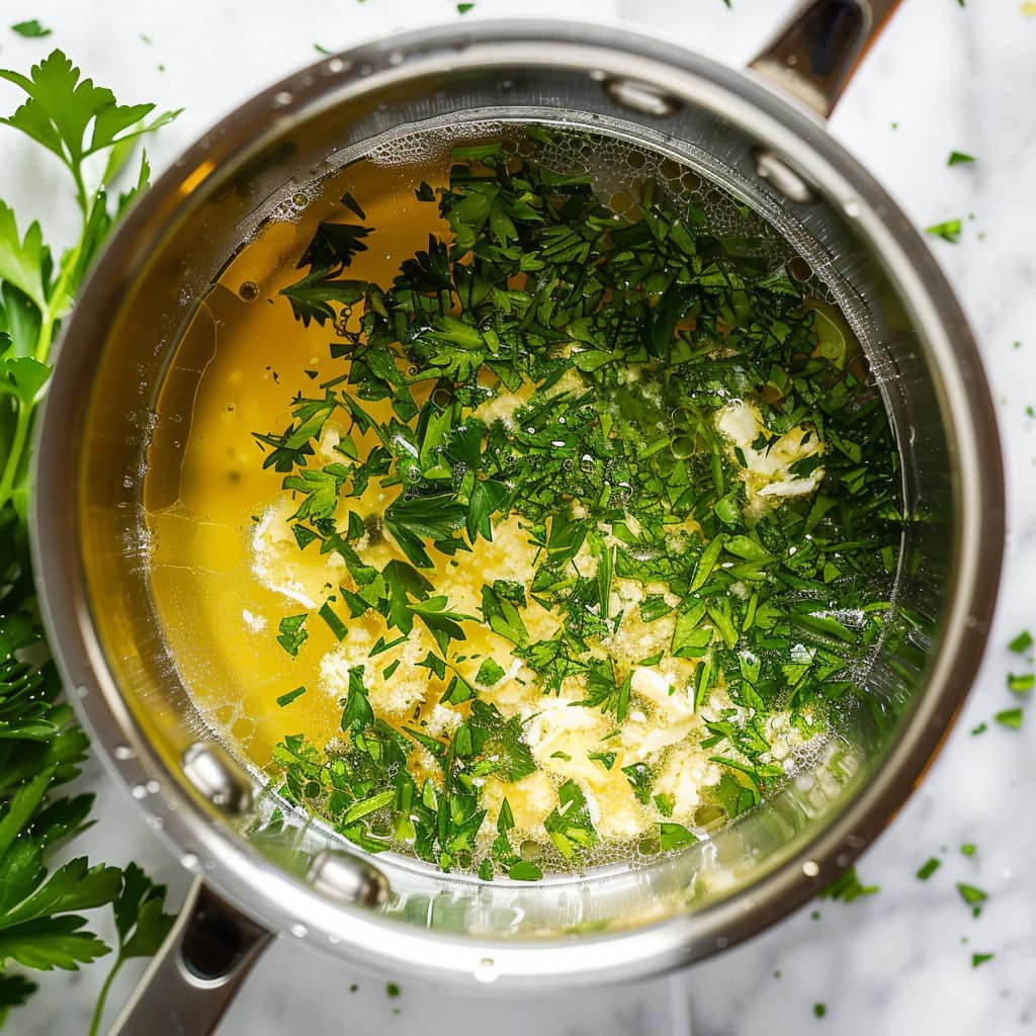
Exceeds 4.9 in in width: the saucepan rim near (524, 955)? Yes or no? Yes
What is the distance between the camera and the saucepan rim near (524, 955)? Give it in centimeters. Around 27 cm.
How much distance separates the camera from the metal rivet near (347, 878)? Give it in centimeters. It's about 29 cm away.
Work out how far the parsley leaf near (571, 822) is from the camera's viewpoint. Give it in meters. The depth is 0.30 m.
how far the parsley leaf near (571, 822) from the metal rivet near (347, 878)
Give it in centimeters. It comes to 4 cm.
